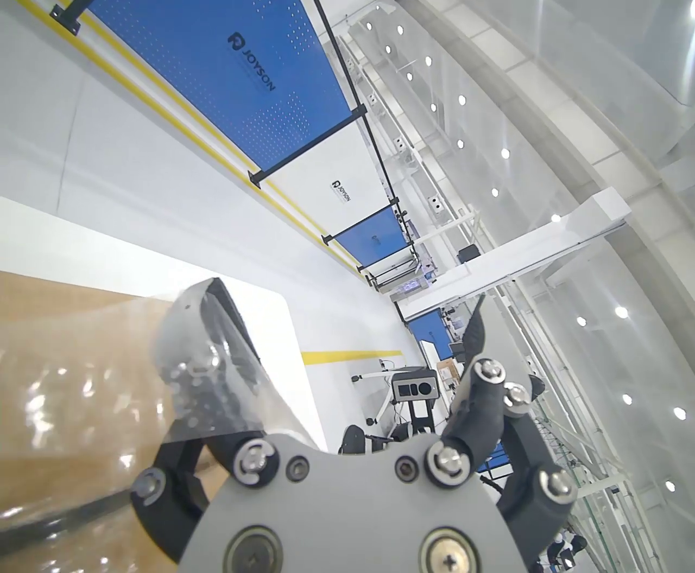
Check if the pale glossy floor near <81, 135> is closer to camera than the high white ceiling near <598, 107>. Yes
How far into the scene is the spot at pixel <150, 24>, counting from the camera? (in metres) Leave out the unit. 1.236
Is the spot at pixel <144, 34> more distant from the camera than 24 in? Yes
